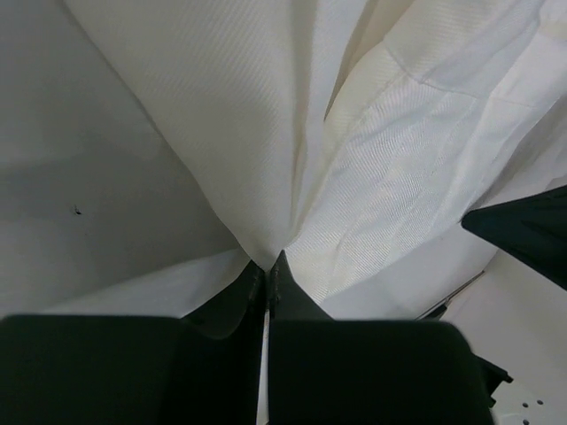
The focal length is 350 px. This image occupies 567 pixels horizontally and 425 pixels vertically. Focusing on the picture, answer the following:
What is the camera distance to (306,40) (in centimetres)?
10.4

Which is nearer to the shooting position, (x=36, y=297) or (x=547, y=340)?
(x=36, y=297)

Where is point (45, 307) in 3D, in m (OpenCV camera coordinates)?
(-0.073, 0.029, 0.106)

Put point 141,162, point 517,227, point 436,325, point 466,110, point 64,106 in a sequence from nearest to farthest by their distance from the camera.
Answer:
point 436,325, point 64,106, point 141,162, point 466,110, point 517,227

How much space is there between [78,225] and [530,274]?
0.821 meters

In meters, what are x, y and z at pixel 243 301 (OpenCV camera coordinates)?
(-0.010, 0.023, 0.091)

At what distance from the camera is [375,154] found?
154 millimetres

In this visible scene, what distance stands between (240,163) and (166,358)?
0.280 ft

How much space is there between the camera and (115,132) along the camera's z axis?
9.0 centimetres

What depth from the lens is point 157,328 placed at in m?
0.034

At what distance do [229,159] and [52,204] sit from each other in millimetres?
50

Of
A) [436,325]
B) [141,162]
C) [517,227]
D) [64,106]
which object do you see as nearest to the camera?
[436,325]

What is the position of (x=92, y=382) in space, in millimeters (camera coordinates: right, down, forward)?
(-17, 15, 31)

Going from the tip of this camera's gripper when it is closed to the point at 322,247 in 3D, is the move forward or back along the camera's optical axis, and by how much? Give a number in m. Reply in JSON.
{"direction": "forward", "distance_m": 0.026}

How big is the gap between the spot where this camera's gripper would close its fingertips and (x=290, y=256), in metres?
0.015

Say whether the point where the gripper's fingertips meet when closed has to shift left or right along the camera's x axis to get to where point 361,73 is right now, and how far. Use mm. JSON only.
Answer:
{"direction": "right", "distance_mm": 35}

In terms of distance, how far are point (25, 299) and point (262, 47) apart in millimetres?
99

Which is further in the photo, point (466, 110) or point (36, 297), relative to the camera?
point (466, 110)

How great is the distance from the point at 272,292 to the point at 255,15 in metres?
0.074

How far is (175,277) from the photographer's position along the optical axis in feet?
0.450

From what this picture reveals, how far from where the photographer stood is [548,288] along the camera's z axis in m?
0.674

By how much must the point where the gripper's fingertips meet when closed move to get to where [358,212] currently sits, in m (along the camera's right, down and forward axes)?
(0.043, -0.017, 0.025)

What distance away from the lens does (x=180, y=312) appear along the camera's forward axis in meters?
0.151

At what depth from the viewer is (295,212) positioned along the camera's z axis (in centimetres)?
14.1

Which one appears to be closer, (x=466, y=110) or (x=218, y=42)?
(x=218, y=42)

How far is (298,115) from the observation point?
0.385 ft

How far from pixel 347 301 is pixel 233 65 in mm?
231
